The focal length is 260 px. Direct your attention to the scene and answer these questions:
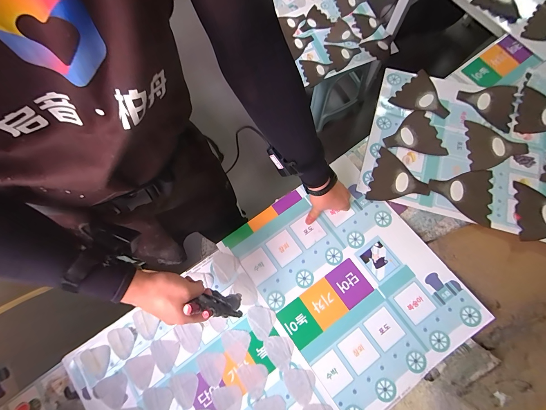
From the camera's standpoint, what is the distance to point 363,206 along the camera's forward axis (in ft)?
2.02

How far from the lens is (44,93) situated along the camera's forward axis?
0.24 metres

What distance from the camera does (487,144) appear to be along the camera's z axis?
2.149 ft

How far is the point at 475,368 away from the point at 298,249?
39.1cm

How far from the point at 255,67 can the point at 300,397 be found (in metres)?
0.57

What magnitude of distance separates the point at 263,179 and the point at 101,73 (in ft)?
3.55

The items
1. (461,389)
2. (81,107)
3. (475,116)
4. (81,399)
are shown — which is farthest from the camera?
(475,116)

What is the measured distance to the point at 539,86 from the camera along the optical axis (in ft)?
2.37

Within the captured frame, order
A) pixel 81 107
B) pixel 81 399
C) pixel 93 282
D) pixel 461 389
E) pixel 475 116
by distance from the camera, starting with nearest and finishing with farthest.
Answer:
pixel 81 107
pixel 93 282
pixel 461 389
pixel 81 399
pixel 475 116

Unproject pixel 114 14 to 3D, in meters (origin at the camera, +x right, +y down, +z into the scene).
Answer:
(-0.123, -0.147, 0.199)

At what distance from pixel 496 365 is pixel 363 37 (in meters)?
1.25

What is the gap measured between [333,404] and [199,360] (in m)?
0.28

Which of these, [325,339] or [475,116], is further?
[475,116]

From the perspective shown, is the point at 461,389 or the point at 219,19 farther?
the point at 461,389

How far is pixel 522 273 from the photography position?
562 mm

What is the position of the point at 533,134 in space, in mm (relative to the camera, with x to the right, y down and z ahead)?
(664, -181, 657)

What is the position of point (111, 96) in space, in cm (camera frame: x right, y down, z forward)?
(-15.3, -10.3, 24.5)

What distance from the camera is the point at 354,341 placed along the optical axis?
1.722 feet

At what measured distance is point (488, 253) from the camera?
22.52 inches

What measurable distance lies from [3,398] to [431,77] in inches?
50.61

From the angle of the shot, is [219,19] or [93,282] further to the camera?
[93,282]

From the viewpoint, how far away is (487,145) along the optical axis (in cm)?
65.3

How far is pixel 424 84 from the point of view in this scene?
2.394 feet
